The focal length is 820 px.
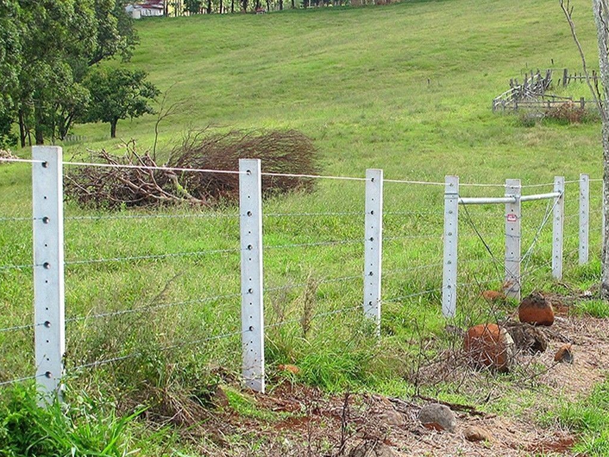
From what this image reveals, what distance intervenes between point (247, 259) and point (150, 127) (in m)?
39.9

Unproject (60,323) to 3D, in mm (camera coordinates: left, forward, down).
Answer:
(1129, 3770, 439)

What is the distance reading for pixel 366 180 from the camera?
653 centimetres

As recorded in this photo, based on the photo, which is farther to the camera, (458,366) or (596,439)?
(458,366)

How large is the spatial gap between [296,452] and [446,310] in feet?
12.9

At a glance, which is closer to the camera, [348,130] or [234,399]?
[234,399]

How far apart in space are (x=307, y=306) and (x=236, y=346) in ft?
2.12

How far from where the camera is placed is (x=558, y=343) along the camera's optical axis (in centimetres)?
728

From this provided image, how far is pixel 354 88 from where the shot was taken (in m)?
47.3

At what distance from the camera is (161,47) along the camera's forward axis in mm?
71861

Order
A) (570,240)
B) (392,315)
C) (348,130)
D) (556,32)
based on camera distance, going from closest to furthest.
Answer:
(392,315) < (570,240) < (348,130) < (556,32)

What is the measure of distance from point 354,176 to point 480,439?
16.9 meters

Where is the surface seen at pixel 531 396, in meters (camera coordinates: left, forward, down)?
(-1.59, 5.73, 1.18)

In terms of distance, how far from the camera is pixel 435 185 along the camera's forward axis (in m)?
18.9

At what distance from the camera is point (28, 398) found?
3507 millimetres

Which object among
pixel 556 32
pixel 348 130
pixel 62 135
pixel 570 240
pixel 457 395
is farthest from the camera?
pixel 556 32

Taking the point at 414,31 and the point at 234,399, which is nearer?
the point at 234,399

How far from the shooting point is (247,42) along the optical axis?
74.1 metres

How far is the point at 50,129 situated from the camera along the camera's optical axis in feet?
142

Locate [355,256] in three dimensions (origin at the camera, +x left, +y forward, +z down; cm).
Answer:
(-69, 1088, 38)

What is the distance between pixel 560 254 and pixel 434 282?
215 cm

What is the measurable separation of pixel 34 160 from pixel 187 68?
200ft

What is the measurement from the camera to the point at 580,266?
10.9 meters
